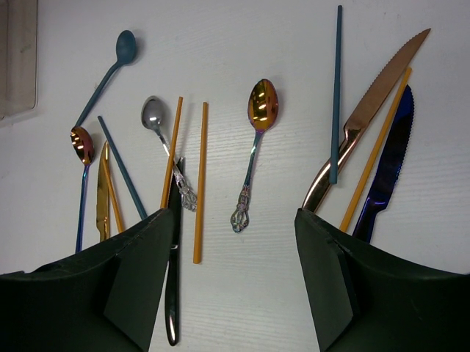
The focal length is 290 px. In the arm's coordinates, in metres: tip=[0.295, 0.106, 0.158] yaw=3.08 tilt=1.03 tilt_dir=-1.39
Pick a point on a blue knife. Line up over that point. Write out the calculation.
Blue knife: pixel (392, 157)
Spot straight below the gripper: (291, 213)
Error right in the image ~ 0.094 m
Error up in the image ~ 0.050 m
Image right, in the arm's axes = (cos(yaw), sin(yaw)) = (cos(3.08), sin(3.08)) = (-0.998, 0.062)
Image up, in the arm's axes = (-sin(yaw), cos(yaw)) = (-0.062, -0.998)
Move = error right * image right + error up * image up = 0.094 * (-0.998, 0.062) + 0.050 * (-0.062, -0.998) = (-0.097, -0.044) m
Goal = tip + move = (0.295, 0.106) + (-0.097, -0.044) = (0.198, 0.062) m
Distance to move = sqrt((-0.097)**2 + (-0.044)**2) = 0.107 m
Lined up already (within 0.02 m)? 0.107 >= 0.02, so no
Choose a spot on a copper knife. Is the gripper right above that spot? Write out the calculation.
Copper knife: pixel (356, 125)
Spot straight below the gripper: (291, 213)
Error right in the image ~ 0.065 m
Error up in the image ~ 0.083 m
Image right, in the arm's axes = (cos(yaw), sin(yaw)) = (cos(3.08), sin(3.08)) = (-0.998, 0.062)
Image up, in the arm's axes = (-sin(yaw), cos(yaw)) = (-0.062, -0.998)
Move = error right * image right + error up * image up = 0.065 * (-0.998, 0.062) + 0.083 * (-0.062, -0.998) = (-0.070, -0.079) m
Goal = tip + move = (0.295, 0.106) + (-0.070, -0.079) = (0.225, 0.027) m
Distance to move = sqrt((-0.070)**2 + (-0.079)**2) = 0.106 m
Lined up (within 0.02 m)? 0.106 >= 0.02, so no
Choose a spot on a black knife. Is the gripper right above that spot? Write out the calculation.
Black knife: pixel (172, 290)
Spot straight below the gripper: (291, 213)
Error right in the image ~ -0.139 m
Error up in the image ~ -0.089 m
Image right, in the arm's axes = (cos(yaw), sin(yaw)) = (cos(3.08), sin(3.08)) = (-0.998, 0.062)
Image up, in the arm's axes = (-sin(yaw), cos(yaw)) = (-0.062, -0.998)
Move = error right * image right + error up * image up = -0.139 * (-0.998, 0.062) + (-0.089) * (-0.062, -0.998) = (0.144, 0.080) m
Goal = tip + move = (0.295, 0.106) + (0.144, 0.080) = (0.439, 0.186) m
Distance to move = sqrt(0.144**2 + 0.080**2) = 0.165 m
Lined up (within 0.02 m)? 0.165 >= 0.02, so no
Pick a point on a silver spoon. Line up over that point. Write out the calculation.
Silver spoon: pixel (154, 109)
Spot straight below the gripper: (291, 213)
Error right in the image ~ -0.163 m
Error up in the image ~ 0.127 m
Image right, in the arm's axes = (cos(yaw), sin(yaw)) = (cos(3.08), sin(3.08)) = (-0.998, 0.062)
Image up, in the arm's axes = (-sin(yaw), cos(yaw)) = (-0.062, -0.998)
Move = error right * image right + error up * image up = -0.163 * (-0.998, 0.062) + 0.127 * (-0.062, -0.998) = (0.155, -0.137) m
Goal = tip + move = (0.295, 0.106) + (0.155, -0.137) = (0.450, -0.031) m
Distance to move = sqrt(0.155**2 + (-0.137)**2) = 0.207 m
Lined up already (within 0.02 m)? 0.207 >= 0.02, so no
